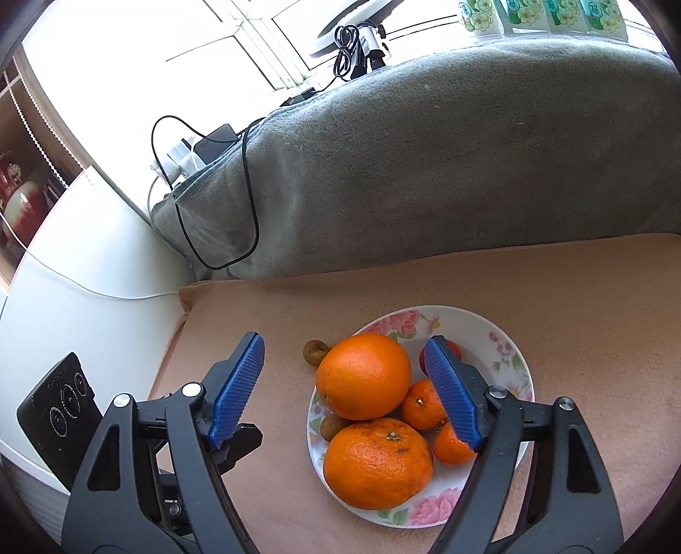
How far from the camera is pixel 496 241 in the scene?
21.1 cm

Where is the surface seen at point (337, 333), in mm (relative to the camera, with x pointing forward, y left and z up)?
(276, 6, -69)

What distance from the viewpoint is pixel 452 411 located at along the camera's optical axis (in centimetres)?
7.6

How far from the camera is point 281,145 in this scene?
7.69 inches

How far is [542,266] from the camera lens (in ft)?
0.61

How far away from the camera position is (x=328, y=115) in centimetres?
16.4

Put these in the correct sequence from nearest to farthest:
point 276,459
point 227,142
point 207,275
point 276,459 < point 227,142 < point 207,275

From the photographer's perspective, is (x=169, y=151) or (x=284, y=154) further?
(x=169, y=151)

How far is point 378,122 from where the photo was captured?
153 mm

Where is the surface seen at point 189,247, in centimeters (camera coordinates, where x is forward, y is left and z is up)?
(42.8, 28.4, 4.1)

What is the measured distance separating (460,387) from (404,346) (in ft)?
0.46

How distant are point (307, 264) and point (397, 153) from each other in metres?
0.16

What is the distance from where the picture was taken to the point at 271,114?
198 mm

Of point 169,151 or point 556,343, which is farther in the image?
point 169,151

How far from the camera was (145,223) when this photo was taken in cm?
42.0

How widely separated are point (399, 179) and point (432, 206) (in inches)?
1.36

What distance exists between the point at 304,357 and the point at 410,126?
0.23 meters
